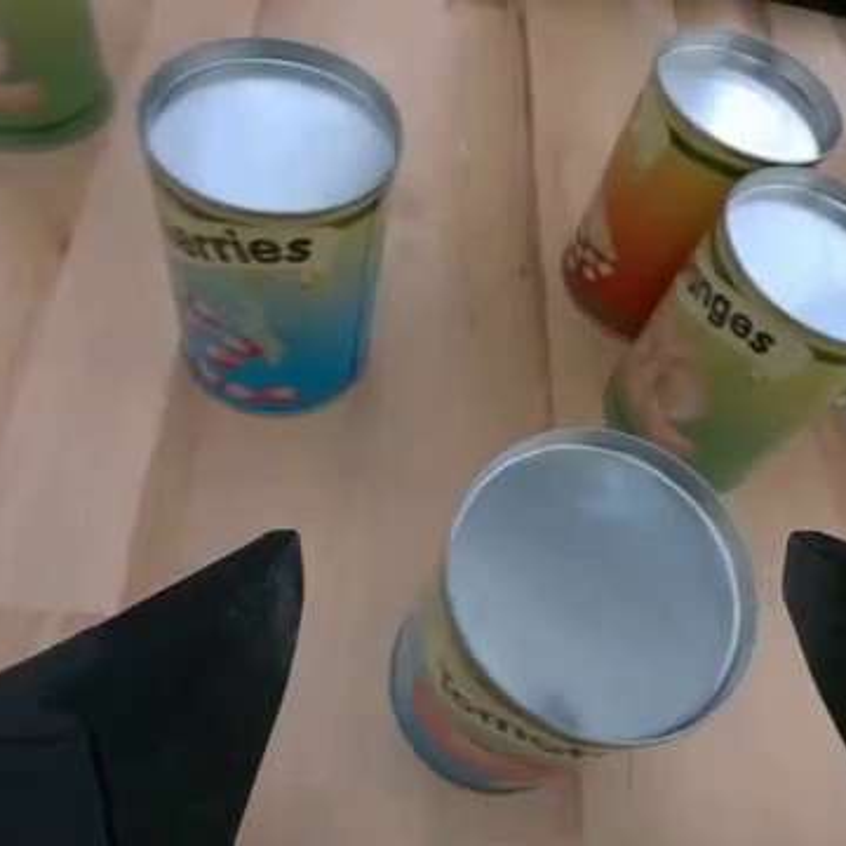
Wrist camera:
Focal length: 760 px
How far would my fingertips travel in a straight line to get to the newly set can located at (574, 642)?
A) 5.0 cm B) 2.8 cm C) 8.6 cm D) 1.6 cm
A)
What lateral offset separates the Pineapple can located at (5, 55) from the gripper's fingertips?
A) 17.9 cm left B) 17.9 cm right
A)
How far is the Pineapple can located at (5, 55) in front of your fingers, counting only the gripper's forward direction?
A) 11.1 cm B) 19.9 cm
B)
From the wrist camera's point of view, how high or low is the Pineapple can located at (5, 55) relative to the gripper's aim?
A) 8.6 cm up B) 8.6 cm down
A)
